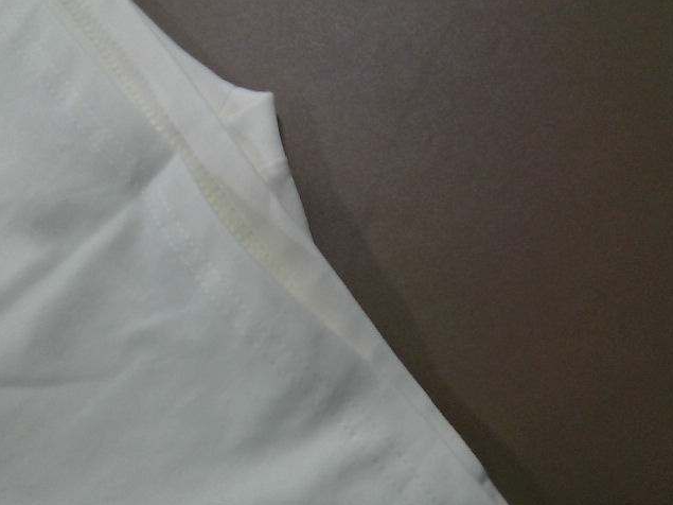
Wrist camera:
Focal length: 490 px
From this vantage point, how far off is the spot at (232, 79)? I'd estimate 167mm.
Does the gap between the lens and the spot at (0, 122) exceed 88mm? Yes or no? Yes.
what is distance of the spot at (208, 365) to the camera The camera is 158mm from the spot at (208, 365).
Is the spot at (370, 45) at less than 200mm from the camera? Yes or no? Yes.
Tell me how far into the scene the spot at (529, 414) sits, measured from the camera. Roughly 149mm.
